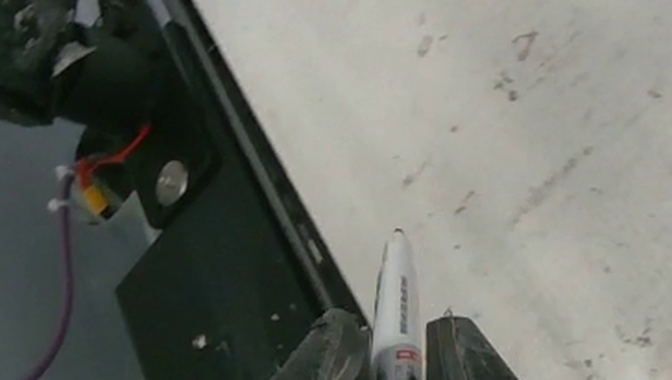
Operator: Distance of point [242, 115] relative to point [233, 141] in cm?
Robot: approximately 1.8 centimeters
Operator: Pick the farther one: point [552, 30] or point [348, 104].
Robot: point [348, 104]
Operator: Give the depth of point [233, 141] relative to the camera. Report lengths in cm.
Robot: approximately 50.3 centimeters
Operator: Please identify which of point [661, 294] and point [242, 115] is nearest the camera.
Robot: point [661, 294]
Operator: Which of point [399, 8] or point [174, 98] is the shorter distance from the camera?
Robot: point [399, 8]
Operator: Distance between point [399, 8] and point [348, 104] please
Report lengths in cm.
Robot: approximately 5.8 centimeters
